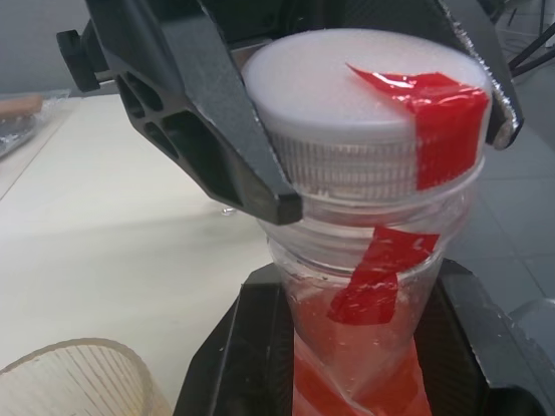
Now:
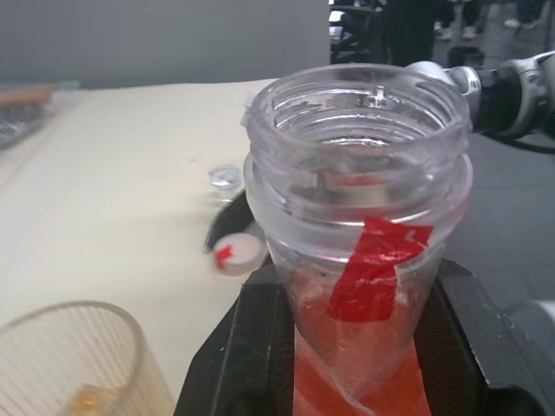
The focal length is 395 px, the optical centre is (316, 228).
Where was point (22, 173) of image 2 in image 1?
[16, 188]
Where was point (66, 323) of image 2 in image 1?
[66, 361]
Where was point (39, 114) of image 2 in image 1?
[31, 125]
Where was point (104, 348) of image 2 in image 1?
[108, 385]
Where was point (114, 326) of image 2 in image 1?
[118, 363]
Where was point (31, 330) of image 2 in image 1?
[28, 372]
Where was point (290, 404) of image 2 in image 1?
on the gripper
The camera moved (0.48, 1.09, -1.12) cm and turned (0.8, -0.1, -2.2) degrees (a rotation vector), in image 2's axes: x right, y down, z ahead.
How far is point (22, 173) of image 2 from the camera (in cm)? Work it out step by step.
In image 1: (16, 188)
Lens distortion: too large to triangulate
Depth ≈ 41.3 cm
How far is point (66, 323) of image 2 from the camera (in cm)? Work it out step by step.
In image 1: (66, 361)
Lens distortion: too large to triangulate
Depth ≈ 16.1 cm
